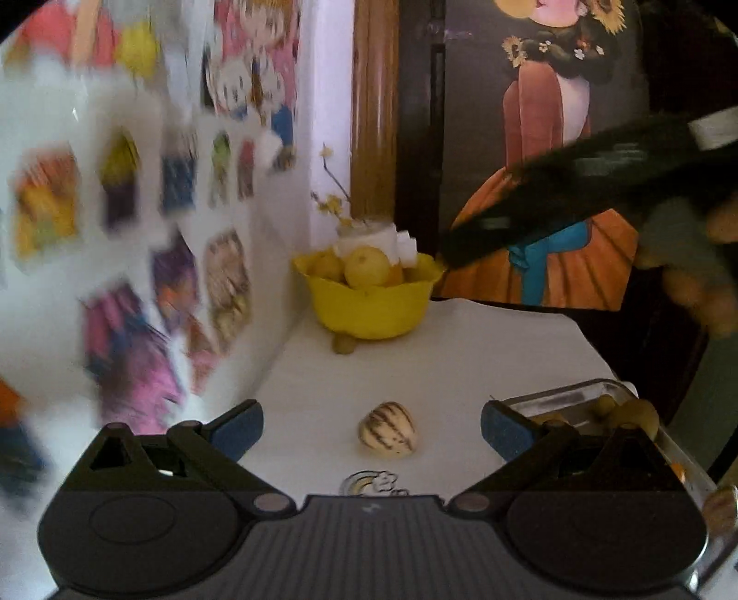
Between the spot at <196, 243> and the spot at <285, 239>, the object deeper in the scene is the spot at <285, 239>.
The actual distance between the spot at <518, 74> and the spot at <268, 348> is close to 79.0 centimeters.
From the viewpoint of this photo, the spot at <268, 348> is 40.2 centimeters away.
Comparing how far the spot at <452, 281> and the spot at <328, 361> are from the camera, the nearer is the spot at <328, 361>.
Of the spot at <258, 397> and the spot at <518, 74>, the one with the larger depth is the spot at <518, 74>.
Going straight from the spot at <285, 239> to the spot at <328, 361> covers 17.1 centimeters.
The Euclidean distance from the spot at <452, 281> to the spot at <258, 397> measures 61.1 centimeters.
